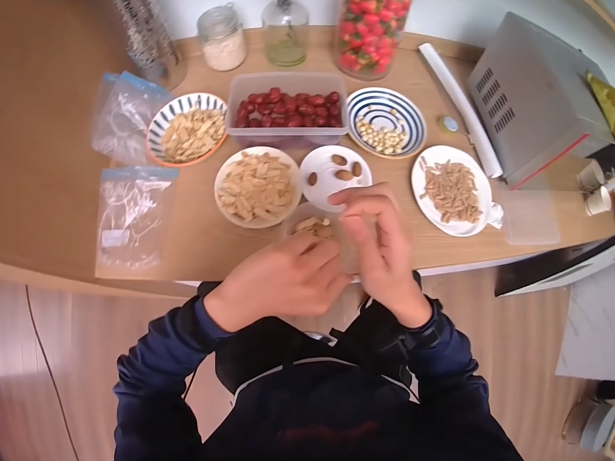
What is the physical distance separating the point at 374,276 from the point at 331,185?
0.877 ft

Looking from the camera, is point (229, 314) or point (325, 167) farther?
point (325, 167)

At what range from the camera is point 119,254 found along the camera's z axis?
448 millimetres

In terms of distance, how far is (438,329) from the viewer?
0.314 m

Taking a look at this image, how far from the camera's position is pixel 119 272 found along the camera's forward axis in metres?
0.444

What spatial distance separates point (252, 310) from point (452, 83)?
0.662m

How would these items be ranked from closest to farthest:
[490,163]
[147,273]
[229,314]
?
[229,314], [147,273], [490,163]

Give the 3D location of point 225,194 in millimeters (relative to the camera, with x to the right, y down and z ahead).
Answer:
(-144, -63, 484)

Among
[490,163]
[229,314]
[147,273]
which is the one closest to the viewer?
[229,314]

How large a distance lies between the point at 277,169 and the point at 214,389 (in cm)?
52.3

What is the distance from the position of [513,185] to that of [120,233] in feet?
2.687

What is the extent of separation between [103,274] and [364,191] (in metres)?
0.499

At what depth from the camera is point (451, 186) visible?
0.504 metres

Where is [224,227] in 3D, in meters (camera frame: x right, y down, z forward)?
(-0.148, -0.006, 0.496)

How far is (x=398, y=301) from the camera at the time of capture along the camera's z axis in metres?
0.281

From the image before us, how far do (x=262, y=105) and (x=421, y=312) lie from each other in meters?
0.481

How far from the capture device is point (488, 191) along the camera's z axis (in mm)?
506

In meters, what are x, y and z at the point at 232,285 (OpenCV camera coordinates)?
(-0.073, 0.055, 0.272)

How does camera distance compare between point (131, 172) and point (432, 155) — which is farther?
point (432, 155)

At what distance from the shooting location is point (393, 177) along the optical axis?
1.684 ft

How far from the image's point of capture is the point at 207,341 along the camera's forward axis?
283mm

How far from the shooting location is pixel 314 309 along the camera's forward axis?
9.99 inches
